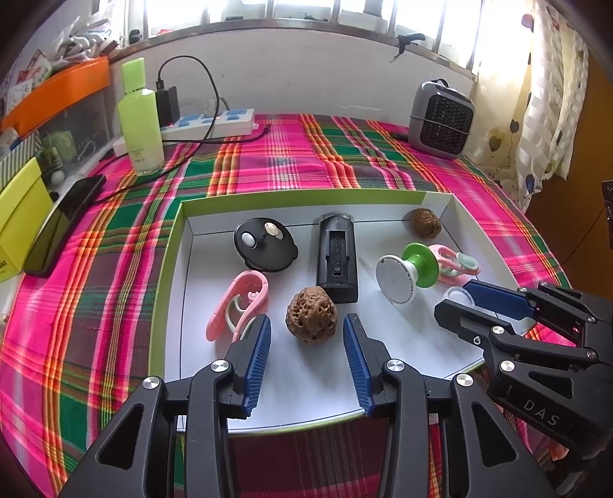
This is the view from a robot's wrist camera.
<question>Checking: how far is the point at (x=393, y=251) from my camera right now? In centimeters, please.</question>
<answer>roughly 18.1 cm</answer>
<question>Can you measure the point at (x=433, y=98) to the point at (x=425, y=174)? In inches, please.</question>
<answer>roughly 5.5 in</answer>
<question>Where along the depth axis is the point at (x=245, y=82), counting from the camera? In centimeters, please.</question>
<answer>roughly 38.8 cm</answer>
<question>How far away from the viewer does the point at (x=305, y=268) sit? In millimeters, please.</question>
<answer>roughly 163 mm</answer>
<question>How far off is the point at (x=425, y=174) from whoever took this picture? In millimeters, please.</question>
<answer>roughly 288 mm</answer>
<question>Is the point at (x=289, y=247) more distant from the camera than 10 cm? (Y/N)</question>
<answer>Y</answer>
